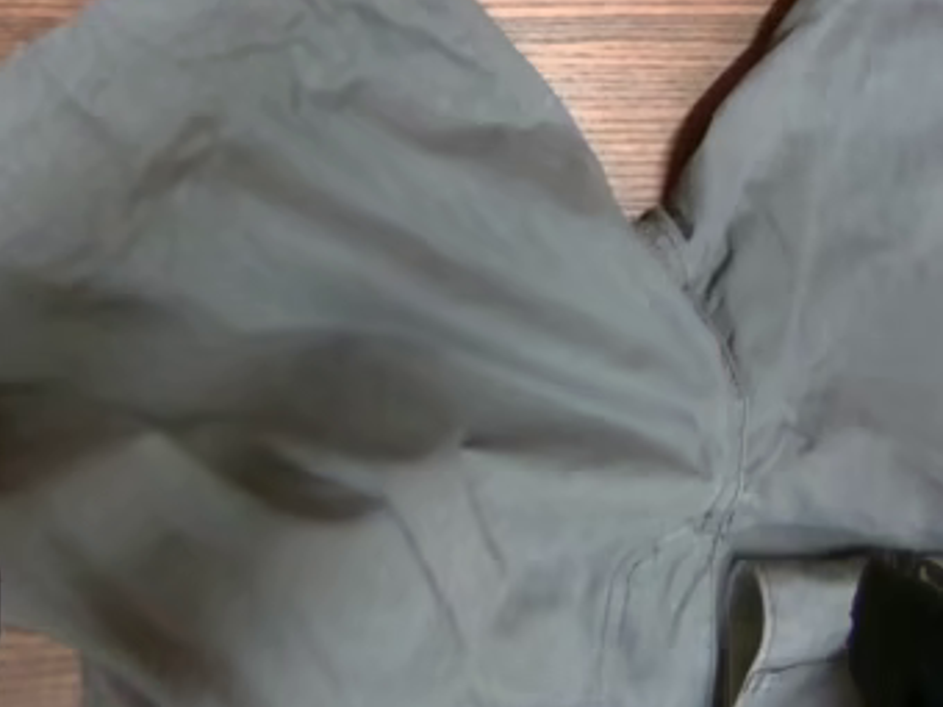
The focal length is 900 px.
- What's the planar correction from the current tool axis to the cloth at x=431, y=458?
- You'd move 0.001 m to the right and 0.134 m down.
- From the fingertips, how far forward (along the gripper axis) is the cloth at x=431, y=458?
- 0.190 m from the fingertips.
